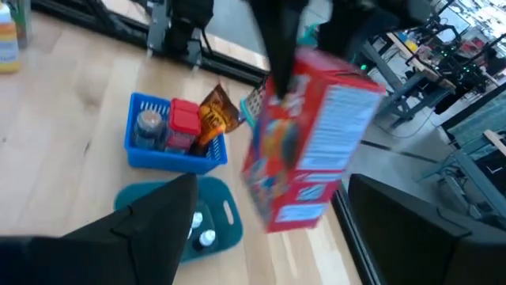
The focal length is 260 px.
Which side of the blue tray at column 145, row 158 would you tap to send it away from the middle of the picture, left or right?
Right
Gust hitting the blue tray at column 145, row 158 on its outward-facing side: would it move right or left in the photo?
Right
